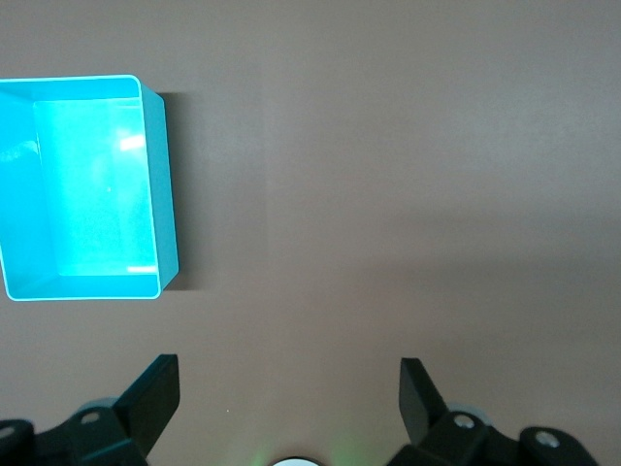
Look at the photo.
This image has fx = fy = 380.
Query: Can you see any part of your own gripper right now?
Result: Yes, both of my gripper's fingers are visible at the bottom of my view.
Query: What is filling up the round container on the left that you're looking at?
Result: The container on the left is rectangular rather than round, and it looks empty.
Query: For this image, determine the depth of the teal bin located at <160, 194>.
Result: about 580 mm
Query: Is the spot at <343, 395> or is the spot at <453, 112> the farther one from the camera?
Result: the spot at <343, 395>
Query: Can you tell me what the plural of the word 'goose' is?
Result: The plural of 'goose' is 'geese'.
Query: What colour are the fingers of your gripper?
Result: My gripper's fingers are black.
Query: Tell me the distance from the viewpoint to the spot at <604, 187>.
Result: about 617 mm
